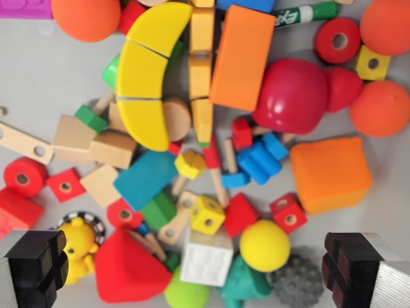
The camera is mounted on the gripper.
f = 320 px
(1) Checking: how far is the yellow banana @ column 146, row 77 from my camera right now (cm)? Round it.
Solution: 30 centimeters
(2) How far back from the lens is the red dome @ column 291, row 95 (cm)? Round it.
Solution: 31 centimeters
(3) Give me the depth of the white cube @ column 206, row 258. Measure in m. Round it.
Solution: 0.39 meters
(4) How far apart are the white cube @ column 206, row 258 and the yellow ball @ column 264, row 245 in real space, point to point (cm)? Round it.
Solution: 7 centimeters
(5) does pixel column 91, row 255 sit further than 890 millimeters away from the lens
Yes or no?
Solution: no
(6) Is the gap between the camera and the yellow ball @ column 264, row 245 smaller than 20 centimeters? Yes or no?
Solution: no
